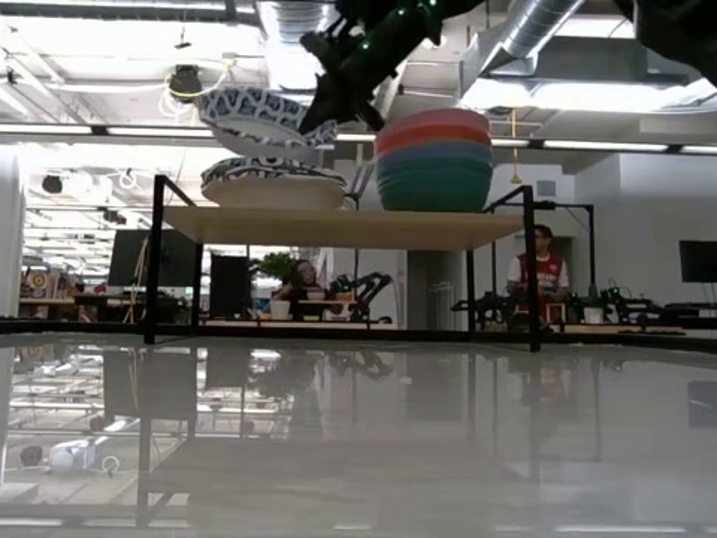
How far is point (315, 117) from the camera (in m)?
0.651
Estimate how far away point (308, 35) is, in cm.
58.6
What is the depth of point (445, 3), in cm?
60.7
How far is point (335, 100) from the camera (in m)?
0.629
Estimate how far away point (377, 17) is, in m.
0.643
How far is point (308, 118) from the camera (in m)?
0.660
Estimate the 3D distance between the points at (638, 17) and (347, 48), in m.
0.323
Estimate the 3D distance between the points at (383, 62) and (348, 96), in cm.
6.6
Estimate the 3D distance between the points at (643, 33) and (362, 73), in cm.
30.4
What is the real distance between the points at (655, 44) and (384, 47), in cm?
29.0
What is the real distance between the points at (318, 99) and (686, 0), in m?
0.395
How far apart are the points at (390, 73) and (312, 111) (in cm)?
11.2
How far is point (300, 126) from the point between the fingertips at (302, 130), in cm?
0.8
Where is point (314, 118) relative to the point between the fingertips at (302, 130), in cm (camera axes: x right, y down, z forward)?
1.7, -1.0, -2.3
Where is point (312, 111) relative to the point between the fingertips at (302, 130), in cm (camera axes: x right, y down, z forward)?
1.5, -2.1, -2.0
